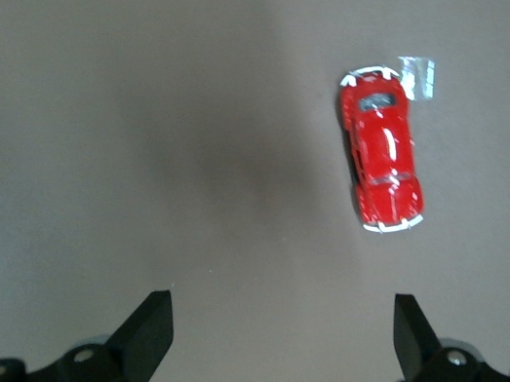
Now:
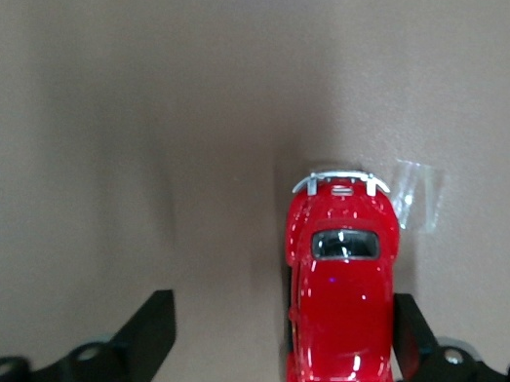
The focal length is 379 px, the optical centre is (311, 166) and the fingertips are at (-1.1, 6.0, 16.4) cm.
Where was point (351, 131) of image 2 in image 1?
[367, 42]
